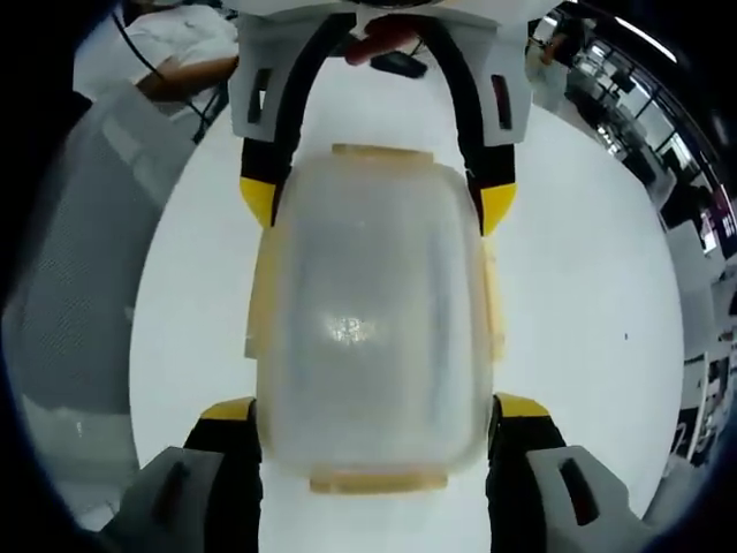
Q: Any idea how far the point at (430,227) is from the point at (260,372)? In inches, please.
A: Looks like 5.1 in.
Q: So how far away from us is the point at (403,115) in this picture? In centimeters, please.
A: Close to 25.2 cm.
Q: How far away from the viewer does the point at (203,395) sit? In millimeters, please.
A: 144 mm.
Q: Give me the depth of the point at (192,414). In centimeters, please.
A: The point at (192,414) sits about 13.8 cm away.
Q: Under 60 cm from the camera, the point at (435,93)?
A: Yep
